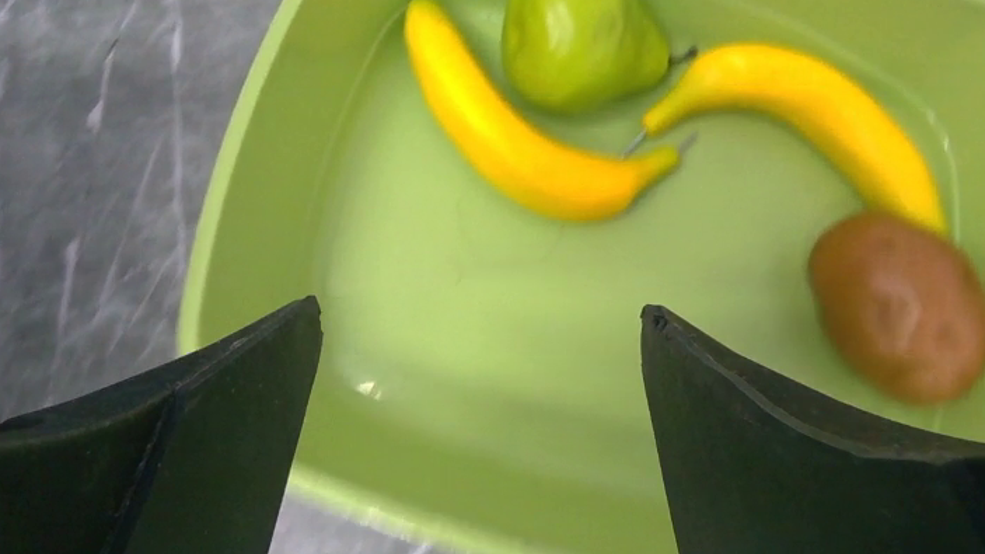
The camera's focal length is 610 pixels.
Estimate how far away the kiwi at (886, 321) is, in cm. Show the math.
True size ~ 6.9 cm
Endpoints: (846, 362), (959, 249)
Size in the image = sqrt((959 - 846)**2 + (362 - 249)**2) = 160 px
Distance from the camera = focal length * true size / size in the image = 610 * 6.9 / 160 = 26.3 cm
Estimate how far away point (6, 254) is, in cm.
31.6
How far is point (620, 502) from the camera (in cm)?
28.6
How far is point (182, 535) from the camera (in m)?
0.09
